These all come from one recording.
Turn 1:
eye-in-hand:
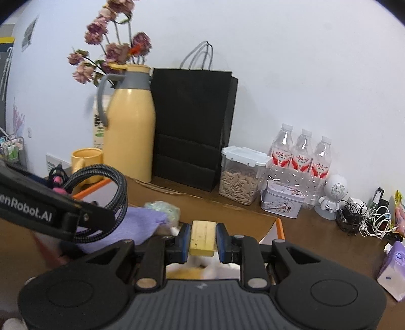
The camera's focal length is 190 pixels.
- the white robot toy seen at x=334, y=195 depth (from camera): 46.2 cm
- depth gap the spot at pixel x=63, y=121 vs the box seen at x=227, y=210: 49.0 cm
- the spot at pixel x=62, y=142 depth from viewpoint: 87.0 cm
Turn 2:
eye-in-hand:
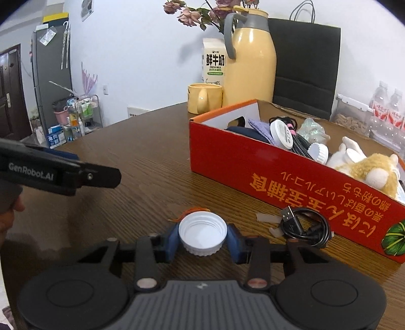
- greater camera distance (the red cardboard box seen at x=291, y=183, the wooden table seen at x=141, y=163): The wooden table
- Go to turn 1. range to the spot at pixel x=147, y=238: 24.4 cm
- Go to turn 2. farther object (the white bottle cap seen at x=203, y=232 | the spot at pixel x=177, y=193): The spot at pixel x=177, y=193
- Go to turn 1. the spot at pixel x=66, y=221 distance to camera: 9.1 cm
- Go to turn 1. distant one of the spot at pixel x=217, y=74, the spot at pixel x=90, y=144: The spot at pixel x=90, y=144
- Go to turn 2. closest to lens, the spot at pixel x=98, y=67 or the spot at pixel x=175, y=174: The spot at pixel x=175, y=174
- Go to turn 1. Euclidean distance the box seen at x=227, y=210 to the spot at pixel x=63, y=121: 105.3 cm
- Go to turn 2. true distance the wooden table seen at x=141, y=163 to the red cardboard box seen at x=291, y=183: 20.8 cm
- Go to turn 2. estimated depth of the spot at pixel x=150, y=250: 8.0 cm
